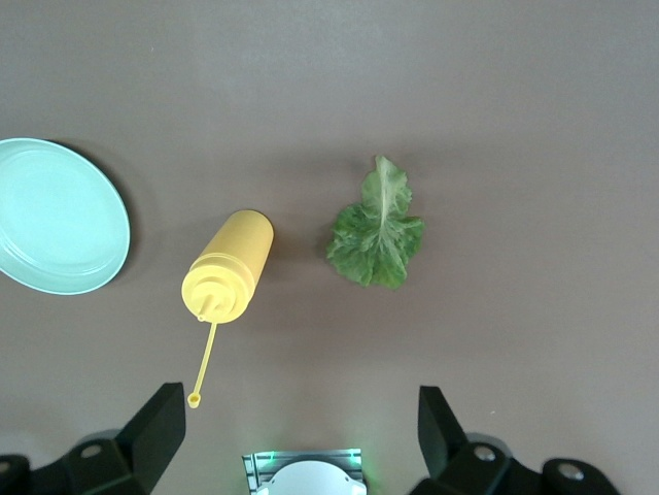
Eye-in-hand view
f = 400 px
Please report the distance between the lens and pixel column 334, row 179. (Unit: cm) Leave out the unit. 48.9
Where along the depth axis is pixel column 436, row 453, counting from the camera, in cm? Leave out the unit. 12.3
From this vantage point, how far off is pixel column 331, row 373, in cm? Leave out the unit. 60.1
